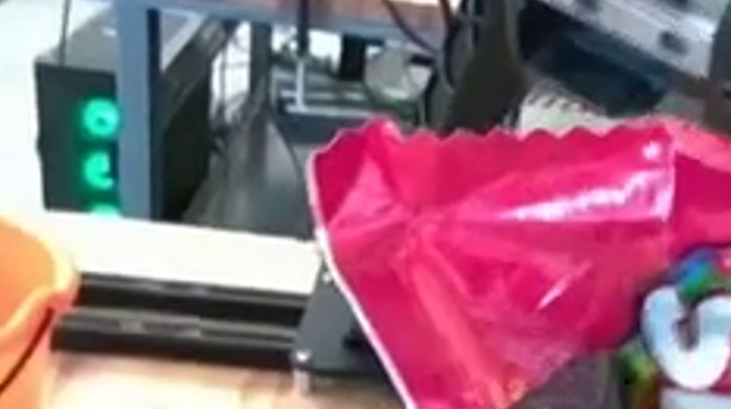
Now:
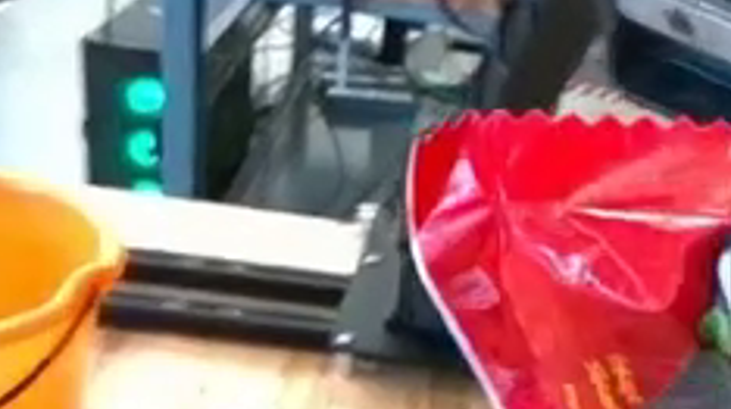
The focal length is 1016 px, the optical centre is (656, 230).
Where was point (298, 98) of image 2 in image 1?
[257, 116]
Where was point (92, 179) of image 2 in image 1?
[48, 203]
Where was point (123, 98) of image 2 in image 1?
[79, 120]
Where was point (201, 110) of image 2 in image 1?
[157, 131]
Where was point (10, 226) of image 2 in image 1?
out of view
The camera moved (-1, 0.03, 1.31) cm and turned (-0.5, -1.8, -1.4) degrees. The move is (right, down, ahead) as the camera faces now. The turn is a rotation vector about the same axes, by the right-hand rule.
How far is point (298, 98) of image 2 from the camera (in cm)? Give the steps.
Match in image 1: (257, 116)
Lens distortion: small
Without the rotation = (257, 116) rotated by (0.5, 1.8, 1.4) degrees = (296, 99)
Shift in x = 296 - 298 = -2 px, too small to triangulate
Estimated depth ≈ 267.7 cm
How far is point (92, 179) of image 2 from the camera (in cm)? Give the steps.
Match in image 1: (48, 203)
Lens distortion: small
Without the rotation = (48, 203) rotated by (0.5, 1.8, 1.4) degrees = (91, 180)
Shift in x = 91 - 92 = -1 px, too small to triangulate
Estimated depth ≈ 216.0 cm
